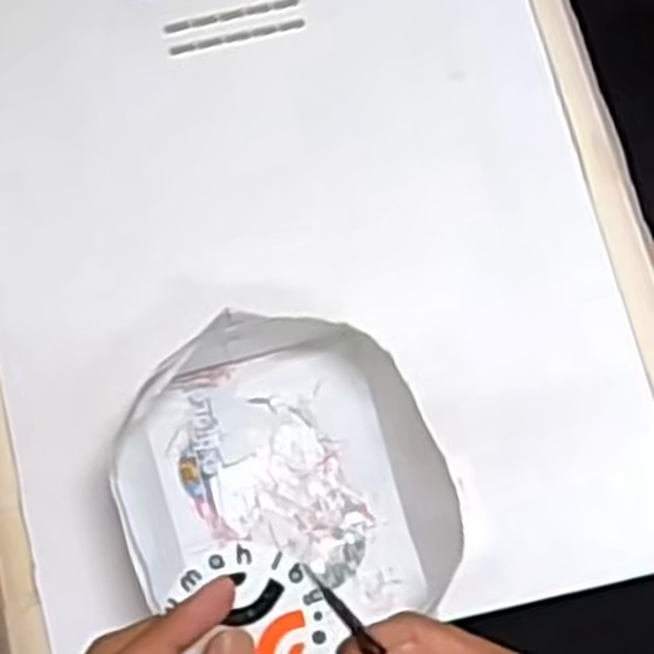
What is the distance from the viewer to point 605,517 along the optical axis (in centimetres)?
55.4

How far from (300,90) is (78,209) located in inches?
5.82

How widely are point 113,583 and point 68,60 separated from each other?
1.029 ft

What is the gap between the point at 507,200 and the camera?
2.003 feet

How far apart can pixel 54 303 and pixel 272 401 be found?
0.14 meters

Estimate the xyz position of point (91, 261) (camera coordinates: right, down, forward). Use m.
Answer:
(-0.135, -0.038, 0.598)

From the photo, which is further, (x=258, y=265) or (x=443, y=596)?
(x=258, y=265)

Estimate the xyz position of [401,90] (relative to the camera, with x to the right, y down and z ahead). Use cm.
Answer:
(4.2, -13.6, 63.2)

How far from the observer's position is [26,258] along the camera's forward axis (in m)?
0.59

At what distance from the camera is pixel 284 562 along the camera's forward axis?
343 mm

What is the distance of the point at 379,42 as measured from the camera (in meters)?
0.64

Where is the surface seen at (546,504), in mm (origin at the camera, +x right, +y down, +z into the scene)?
(115, 94, 556)

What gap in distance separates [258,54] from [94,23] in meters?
0.10

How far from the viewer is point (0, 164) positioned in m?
0.61

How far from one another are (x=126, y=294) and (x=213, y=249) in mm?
56

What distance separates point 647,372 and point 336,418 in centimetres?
17.1

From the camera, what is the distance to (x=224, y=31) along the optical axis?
2.128 ft

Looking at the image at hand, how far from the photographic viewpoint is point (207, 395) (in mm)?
566

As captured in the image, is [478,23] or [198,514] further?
[478,23]

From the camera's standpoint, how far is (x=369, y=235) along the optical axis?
0.60 meters

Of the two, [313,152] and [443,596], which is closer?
[443,596]
